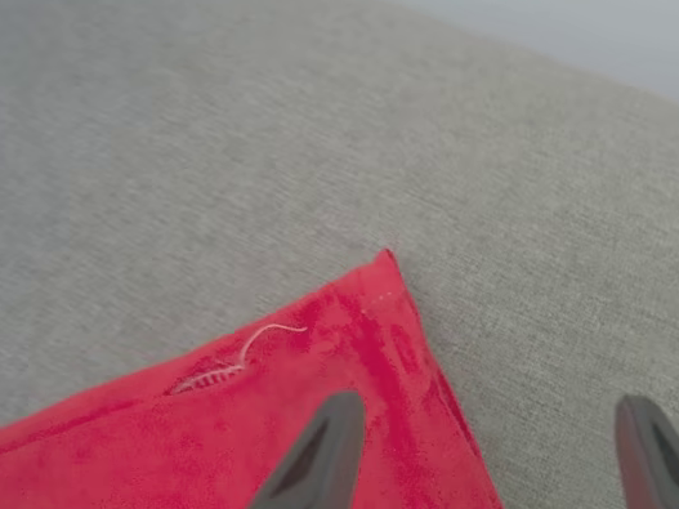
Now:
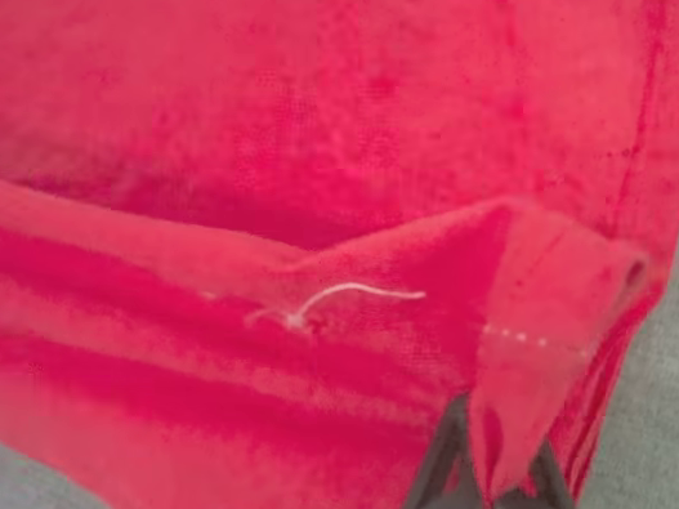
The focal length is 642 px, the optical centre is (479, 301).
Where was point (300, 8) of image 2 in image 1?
out of view
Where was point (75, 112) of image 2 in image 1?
out of view
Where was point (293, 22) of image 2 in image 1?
out of view
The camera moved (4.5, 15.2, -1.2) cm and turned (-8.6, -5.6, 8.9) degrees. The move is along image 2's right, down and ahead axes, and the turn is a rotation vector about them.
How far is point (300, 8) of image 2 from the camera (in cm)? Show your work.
Same point in image 1: out of view, so can't triangulate
Depth by eye ≈ 19.5 cm
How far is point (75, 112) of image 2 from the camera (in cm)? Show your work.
Same point in image 1: out of view, so can't triangulate
Depth by eye ≈ 20.1 cm
